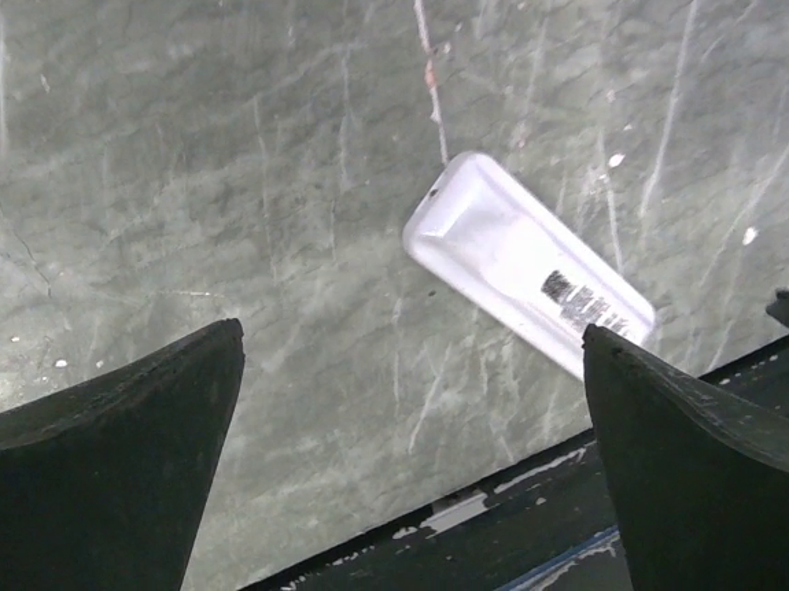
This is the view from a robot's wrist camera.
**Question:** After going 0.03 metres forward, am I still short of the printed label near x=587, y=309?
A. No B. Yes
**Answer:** B

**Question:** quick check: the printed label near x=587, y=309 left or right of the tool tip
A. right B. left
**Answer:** A

